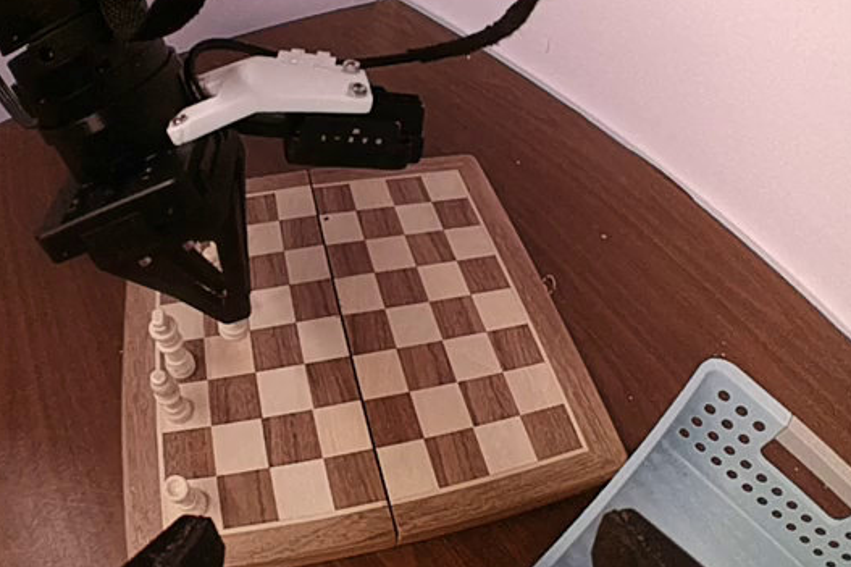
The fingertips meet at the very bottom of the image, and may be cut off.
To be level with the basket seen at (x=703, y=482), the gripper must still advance 16 cm.
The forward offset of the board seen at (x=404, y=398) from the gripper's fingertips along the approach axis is 19 cm.
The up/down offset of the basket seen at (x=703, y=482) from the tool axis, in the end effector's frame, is 17 cm down.
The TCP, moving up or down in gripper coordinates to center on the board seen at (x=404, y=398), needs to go 11 cm down.
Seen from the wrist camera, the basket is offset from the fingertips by 20 cm right.
